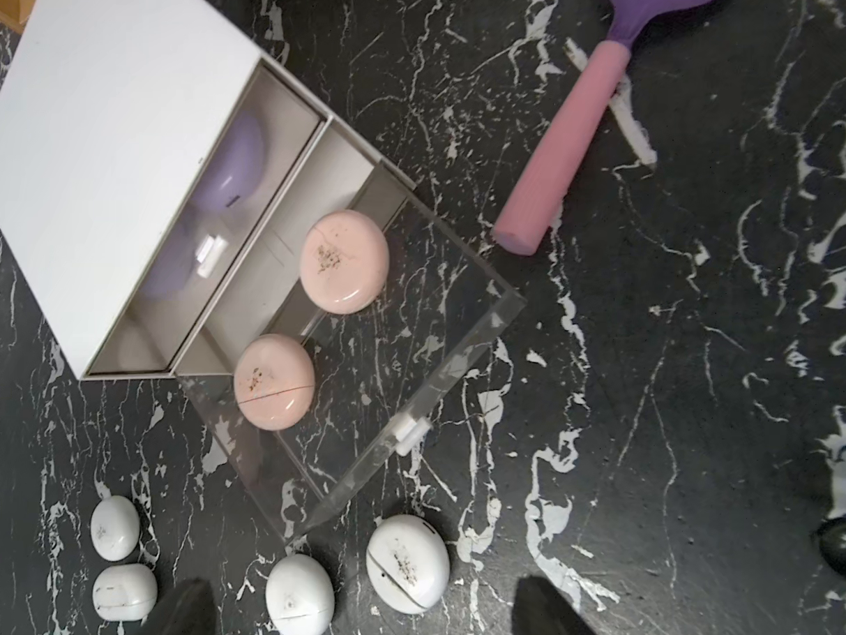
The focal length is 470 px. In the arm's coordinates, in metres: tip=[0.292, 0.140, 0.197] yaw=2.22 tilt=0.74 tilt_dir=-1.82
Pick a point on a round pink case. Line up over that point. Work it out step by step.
Round pink case: pixel (344, 254)
Where the gripper would land: (532, 464)
Error right in the picture ≈ -0.073 m
Error up in the picture ≈ 0.098 m
Picture right, in the arm's axes = (cos(yaw), sin(yaw)) = (cos(2.22), sin(2.22)) = (-0.605, 0.797)
Picture up, in the arm's axes = (-sin(yaw), cos(yaw)) = (-0.797, -0.605)
Move = error right × picture right + error up × picture up = -0.073 × (-0.605, 0.797) + 0.098 × (-0.797, -0.605) = (-0.034, -0.117) m
Goal = tip + move = (0.292, 0.140) + (-0.034, -0.117) = (0.258, 0.023) m
Distance to move = √((-0.034)² + (-0.117)²) = 0.122 m
Lined up before the move (within 0.02 m)? 0.122 ≥ 0.02, so no
